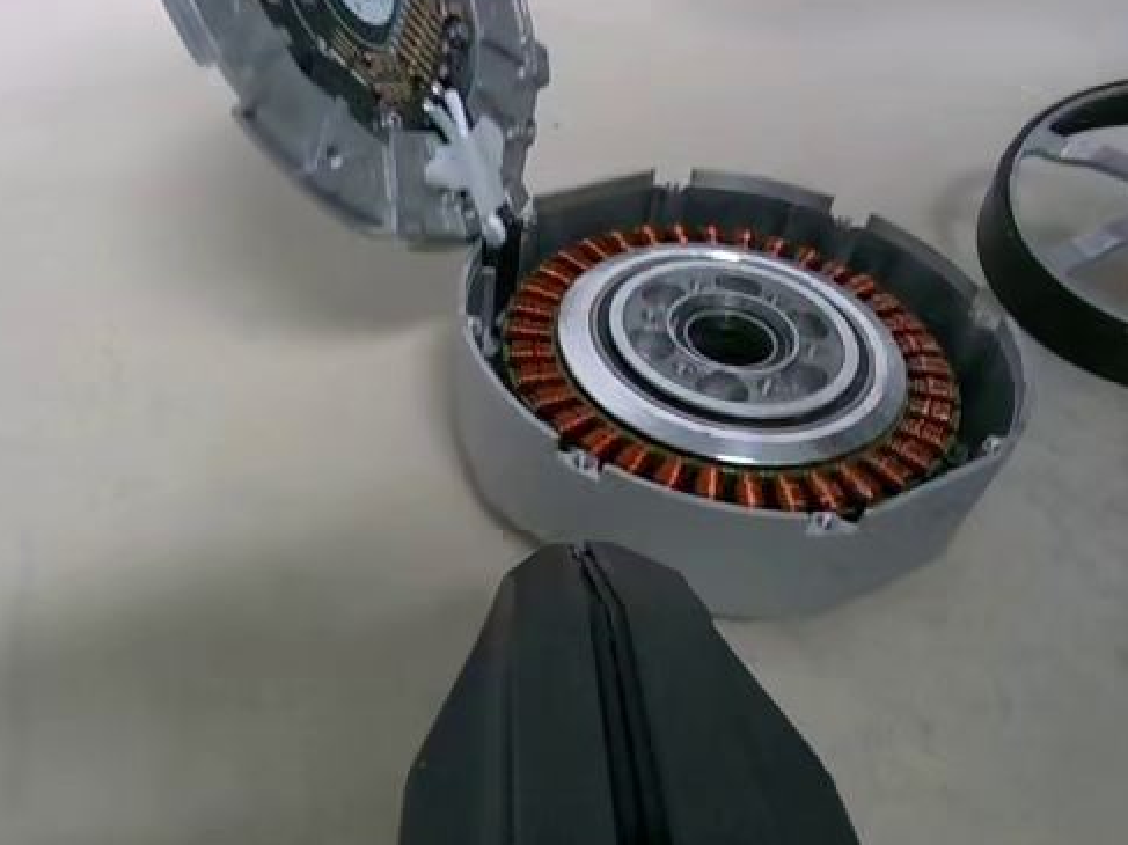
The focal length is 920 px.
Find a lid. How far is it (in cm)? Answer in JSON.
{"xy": [381, 59], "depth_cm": 15.1}
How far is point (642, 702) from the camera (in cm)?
6.9
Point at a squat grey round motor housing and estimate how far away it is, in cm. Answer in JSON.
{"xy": [758, 561], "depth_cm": 12.7}
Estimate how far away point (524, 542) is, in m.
0.154
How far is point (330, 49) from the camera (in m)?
0.141
